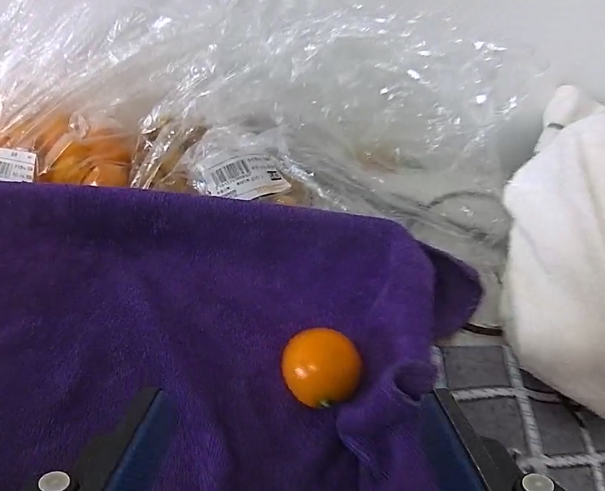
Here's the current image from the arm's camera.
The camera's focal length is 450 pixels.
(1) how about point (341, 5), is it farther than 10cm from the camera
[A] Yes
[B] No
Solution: A
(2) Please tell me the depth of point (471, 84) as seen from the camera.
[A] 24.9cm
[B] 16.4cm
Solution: A
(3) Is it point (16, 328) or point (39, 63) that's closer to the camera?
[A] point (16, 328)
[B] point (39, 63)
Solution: A
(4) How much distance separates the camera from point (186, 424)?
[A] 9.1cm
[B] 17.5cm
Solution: B
